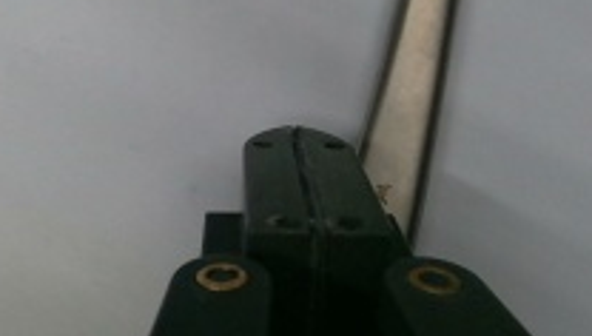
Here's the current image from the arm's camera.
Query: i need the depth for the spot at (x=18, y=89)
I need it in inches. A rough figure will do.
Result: I'd estimate 5 in.
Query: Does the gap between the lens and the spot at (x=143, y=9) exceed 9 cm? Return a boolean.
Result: True
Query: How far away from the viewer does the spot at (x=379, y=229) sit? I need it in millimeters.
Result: That's 78 mm.
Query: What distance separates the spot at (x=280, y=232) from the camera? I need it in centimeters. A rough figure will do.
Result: It's roughly 8 cm from the lens.
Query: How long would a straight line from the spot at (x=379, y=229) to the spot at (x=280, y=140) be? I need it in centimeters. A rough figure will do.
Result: That's roughly 4 cm.
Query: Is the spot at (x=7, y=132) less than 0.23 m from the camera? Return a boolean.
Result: True
